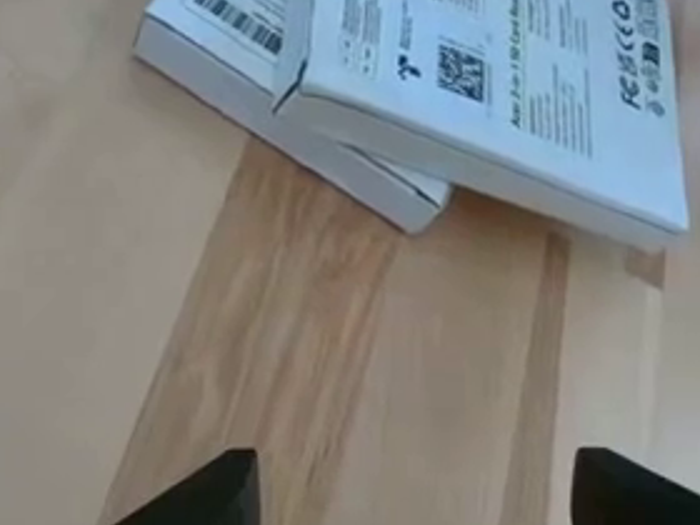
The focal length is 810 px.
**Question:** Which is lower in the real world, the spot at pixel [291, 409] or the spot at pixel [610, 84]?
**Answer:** The one that's lower is the spot at pixel [291, 409].

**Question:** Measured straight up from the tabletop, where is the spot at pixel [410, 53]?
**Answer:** Measured up from the tabletop, the spot at pixel [410, 53] is at 33 millimeters.

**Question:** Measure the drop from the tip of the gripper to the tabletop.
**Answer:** The tool tip's height over the tabletop is 72 millimeters.

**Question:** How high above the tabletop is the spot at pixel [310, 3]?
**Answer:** Relative to the tabletop, the height of the spot at pixel [310, 3] is 33 millimeters.

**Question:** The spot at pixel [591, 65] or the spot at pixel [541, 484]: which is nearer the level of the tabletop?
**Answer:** The one that's lower is the spot at pixel [541, 484].

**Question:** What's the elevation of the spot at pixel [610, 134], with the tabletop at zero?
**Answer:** Measured up from the tabletop, the spot at pixel [610, 134] is at 29 millimeters.

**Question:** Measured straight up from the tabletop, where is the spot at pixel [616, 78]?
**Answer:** Measured up from the tabletop, the spot at pixel [616, 78] is at 30 millimeters.

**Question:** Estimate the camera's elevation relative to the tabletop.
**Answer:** The camera is 167 millimeters above the tabletop.

